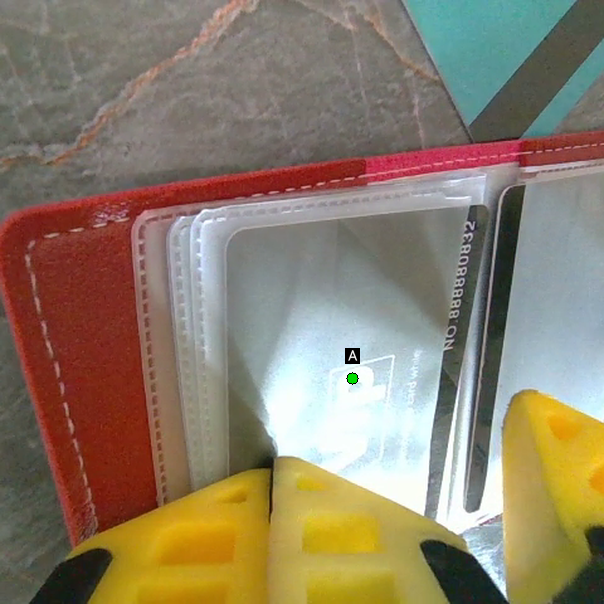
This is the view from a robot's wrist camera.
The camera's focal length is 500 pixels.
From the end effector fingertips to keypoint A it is 0.025 meters.
